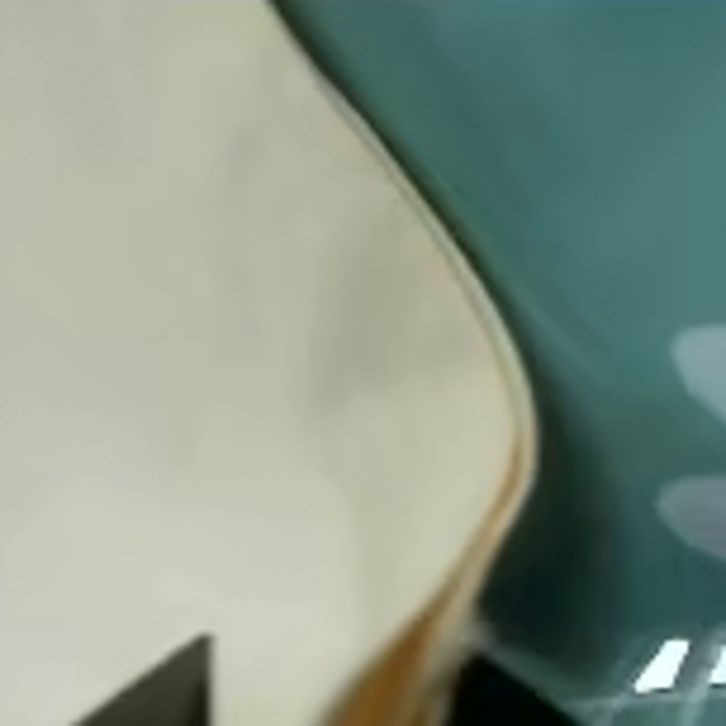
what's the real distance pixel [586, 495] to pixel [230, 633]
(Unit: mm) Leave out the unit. 81
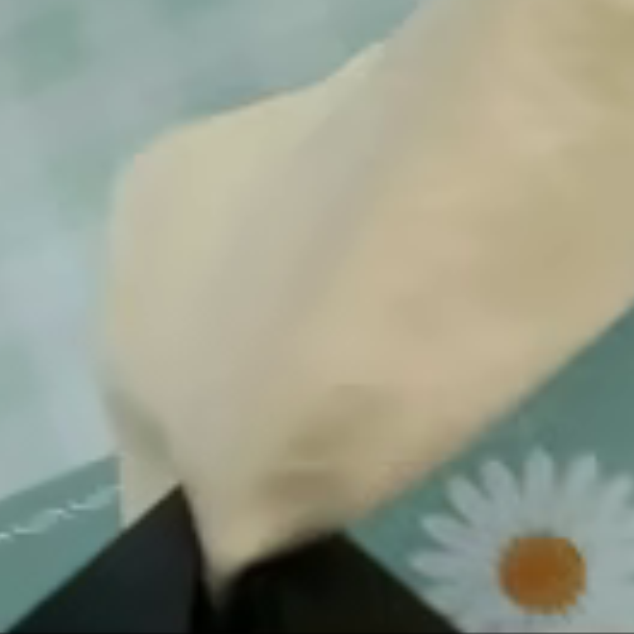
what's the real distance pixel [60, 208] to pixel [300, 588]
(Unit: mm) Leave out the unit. 447
